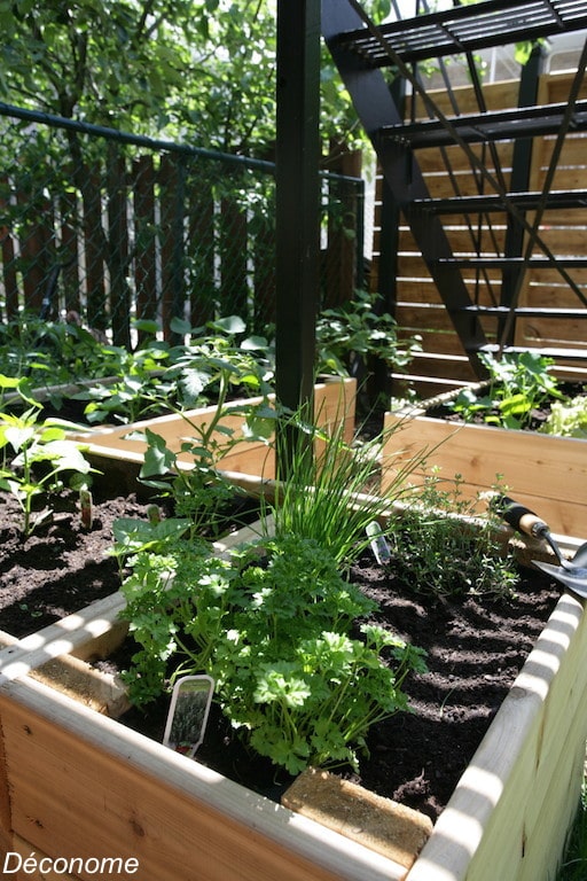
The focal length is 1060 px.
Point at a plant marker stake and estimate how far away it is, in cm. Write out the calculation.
Pixel: (188, 714)
Endpoints: (179, 751), (202, 673)
Apparent size = √((202 − 179)² + (751 − 673)²) = 81 px
Physical size ≈ 10.1 cm
Depth = focal length × physical size / apparent size = 1060 × 10.1 / 81 = 132.2 cm
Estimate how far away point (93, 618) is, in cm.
148.5
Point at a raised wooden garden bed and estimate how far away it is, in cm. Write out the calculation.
Pixel: (235, 460)
Endpoints: (91, 458), (354, 410)
Apparent size = √((354 − 91)² + (458 − 410)²) = 267 px
Physical size ≈ 63.7 cm
Depth = focal length × physical size / apparent size = 1060 × 63.7 / 267 = 252.9 cm
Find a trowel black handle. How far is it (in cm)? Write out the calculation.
Pixel: (519, 516)
Endpoints: (494, 499), (546, 532)
Apparent size = √((546 − 494)² + (532 − 499)²) = 62 px
Physical size ≈ 10.3 cm
Depth = focal length × physical size / apparent size = 1060 × 10.3 / 62 = 176.1 cm
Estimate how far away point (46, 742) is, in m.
1.269
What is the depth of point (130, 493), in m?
2.063
